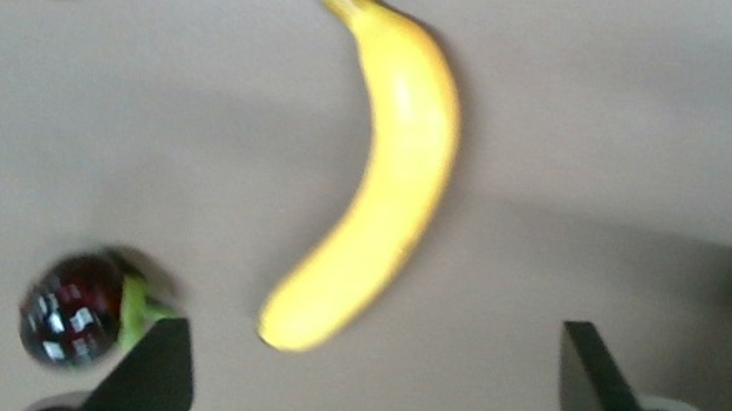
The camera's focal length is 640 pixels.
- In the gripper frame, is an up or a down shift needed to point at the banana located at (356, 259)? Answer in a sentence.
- Move down.
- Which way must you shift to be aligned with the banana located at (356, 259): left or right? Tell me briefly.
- Should be left.
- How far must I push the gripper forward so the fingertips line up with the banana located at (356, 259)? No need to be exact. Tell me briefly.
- 14 centimetres more.
